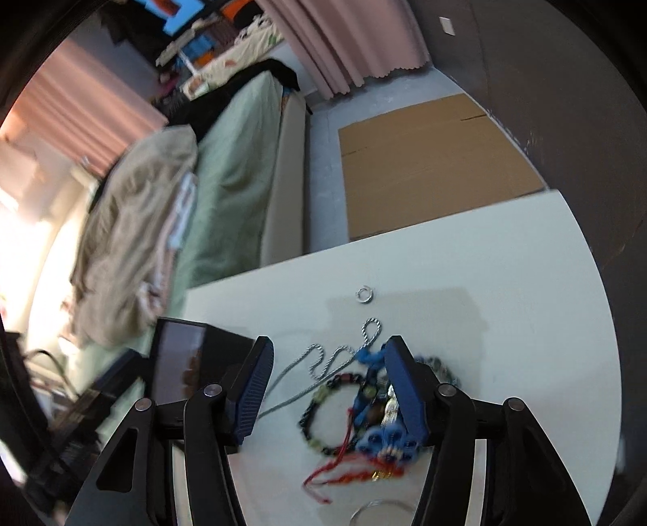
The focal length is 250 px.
- Can you tell me which is farther away, the spot at (291, 236) or the spot at (237, 92)?
- the spot at (237, 92)
- Distance of the spot at (265, 269) from the lens?
- 24.9 centimeters
- How much further away from here is the spot at (325, 260) than the spot at (406, 254)?
- 3.4 centimeters
- What's the distance from my viewpoint to the spot at (470, 112)?
- 74.4 centimeters
- How far do you reckon the spot at (406, 254) is from the spot at (265, 269)?
- 14.0 centimeters
- Is the spot at (284, 151) nearer than 47 centimeters to the camera or not?
- nope
- How far is the spot at (291, 236) to the spot at (284, 151)?
- 32.3 centimeters
